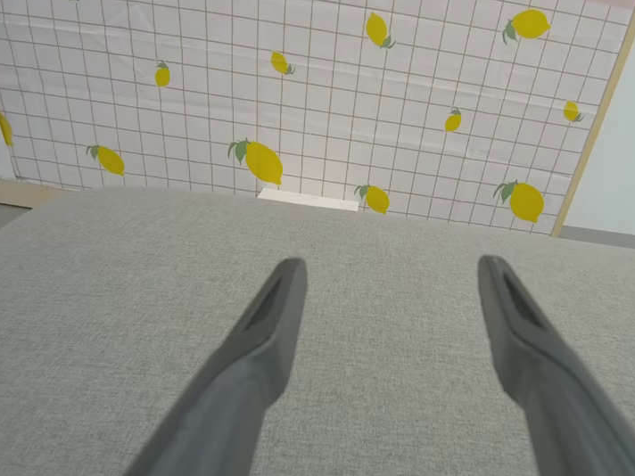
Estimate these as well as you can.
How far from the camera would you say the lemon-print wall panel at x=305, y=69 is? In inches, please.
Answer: 33.4
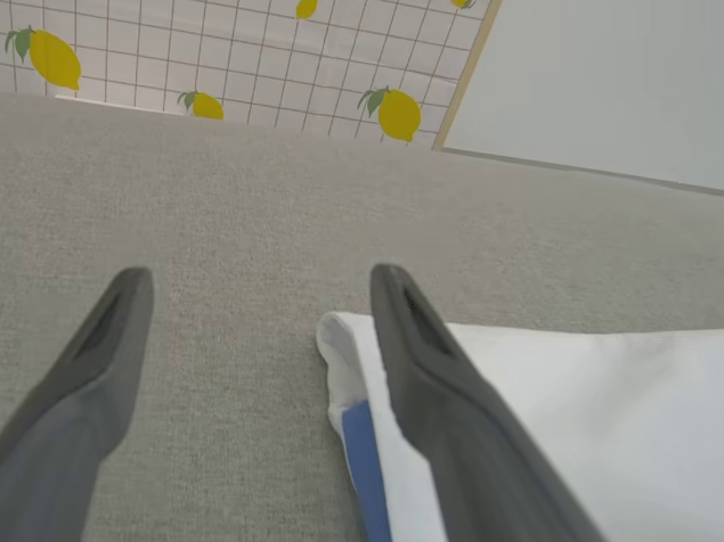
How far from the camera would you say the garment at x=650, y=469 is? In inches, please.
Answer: 9.9
